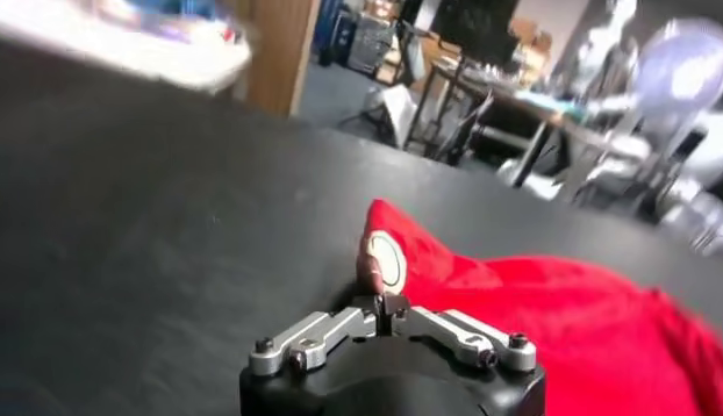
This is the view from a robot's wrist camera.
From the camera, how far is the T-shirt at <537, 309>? It's about 253 mm away.
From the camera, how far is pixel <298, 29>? It's about 895 mm away.
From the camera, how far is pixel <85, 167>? It's about 285 mm away.
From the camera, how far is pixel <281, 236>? It's about 290 mm away.
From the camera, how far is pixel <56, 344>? It's about 166 mm away.
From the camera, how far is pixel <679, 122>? It's about 1392 mm away.
